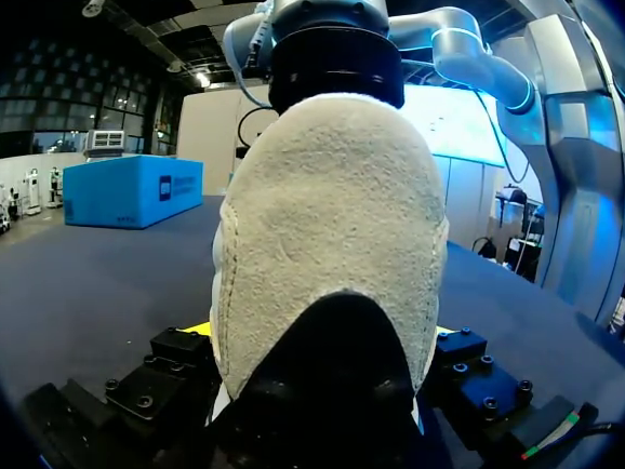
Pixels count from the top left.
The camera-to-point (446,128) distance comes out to 1.52 metres.
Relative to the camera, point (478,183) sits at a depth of 2.02 metres.
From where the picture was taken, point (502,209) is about 2.09 metres away.
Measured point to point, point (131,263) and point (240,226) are 0.26 metres apart.
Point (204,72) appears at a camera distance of 4.36 metres.
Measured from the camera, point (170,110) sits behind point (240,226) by 4.53 metres.
